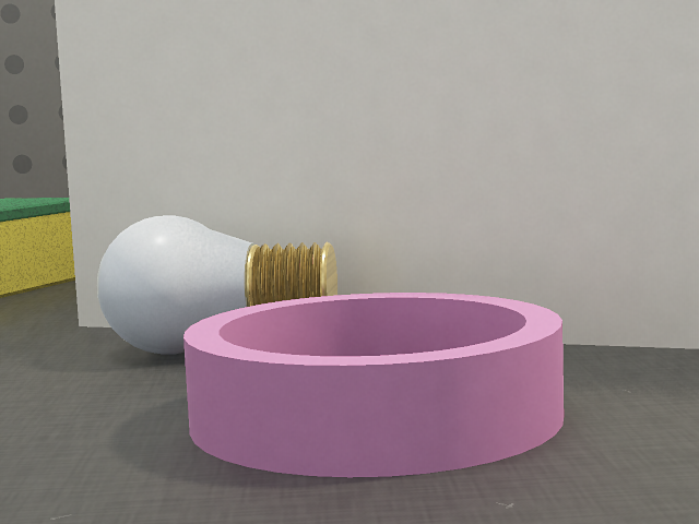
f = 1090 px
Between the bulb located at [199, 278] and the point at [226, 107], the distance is 7.4 cm.
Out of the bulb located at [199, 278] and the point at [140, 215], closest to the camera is the bulb located at [199, 278].
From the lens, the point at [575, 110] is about 33.8 cm away.
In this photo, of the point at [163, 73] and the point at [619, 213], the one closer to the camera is the point at [619, 213].
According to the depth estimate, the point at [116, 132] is 40.0 cm from the camera.
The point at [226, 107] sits 38.2 cm from the camera.
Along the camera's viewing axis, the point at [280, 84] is 37.4 cm out.
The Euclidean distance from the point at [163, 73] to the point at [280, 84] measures 4.6 cm.
